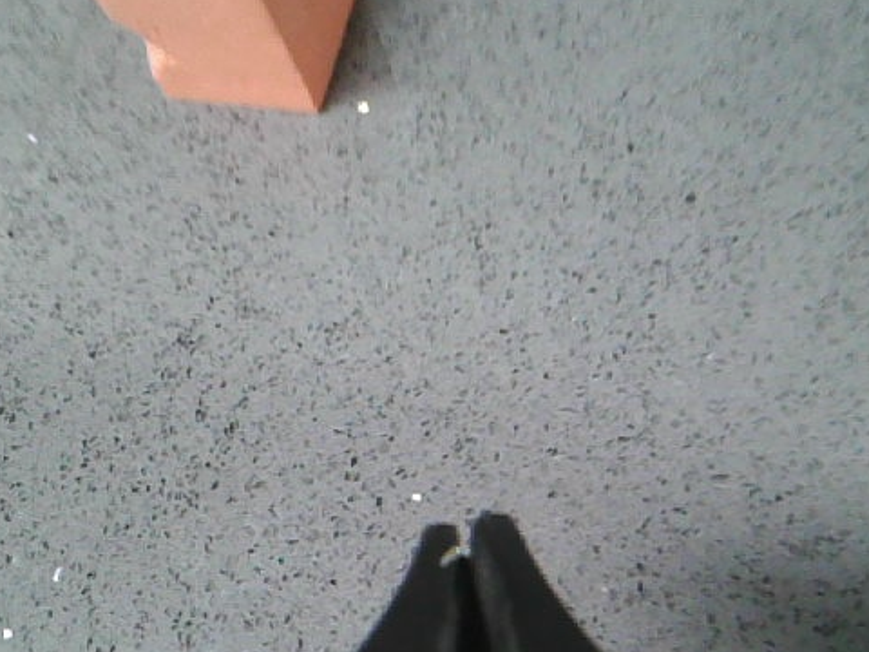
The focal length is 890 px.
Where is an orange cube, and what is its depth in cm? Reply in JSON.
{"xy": [239, 13], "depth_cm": 27.4}
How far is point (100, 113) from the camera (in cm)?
33.3
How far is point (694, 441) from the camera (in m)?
0.255
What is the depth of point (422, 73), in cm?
31.9
